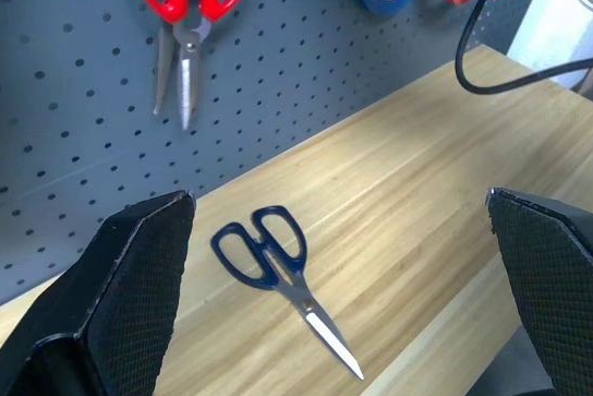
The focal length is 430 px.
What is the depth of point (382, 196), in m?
0.45
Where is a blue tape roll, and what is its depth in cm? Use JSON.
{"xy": [388, 3], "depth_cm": 43.2}
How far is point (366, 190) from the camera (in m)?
0.45
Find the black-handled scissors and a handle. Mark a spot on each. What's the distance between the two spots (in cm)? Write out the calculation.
Black-handled scissors: at (297, 290), depth ~ 36.7 cm
Handle: at (292, 263), depth ~ 38.5 cm
Gap across the image ~ 2.0 cm
Depth gap = 38.5 - 36.7 = 1.8 cm
Total distance = sqrt(gap across the image**2 + depth gap**2) = sqrt(2.0**2 + 1.8**2) = 2.7 cm
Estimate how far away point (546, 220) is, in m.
0.08
